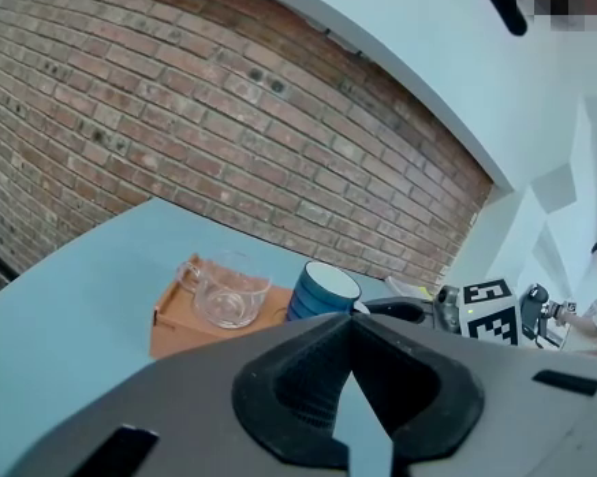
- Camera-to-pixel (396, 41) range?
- about 36.2 centimeters
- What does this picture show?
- A gripper's wide-angle view shows a pale blue table with a clear glass cup, a blue striped mug and an orange-brown block-like object, in front of a brick wall.
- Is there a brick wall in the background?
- Yes, a brick wall runs behind the table.
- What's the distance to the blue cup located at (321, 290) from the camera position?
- about 21.7 centimeters
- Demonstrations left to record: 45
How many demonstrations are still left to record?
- 45 demonstrations
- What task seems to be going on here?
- The gripper seems to be reaching toward the cups on the table, perhaps to pick one up or move it.
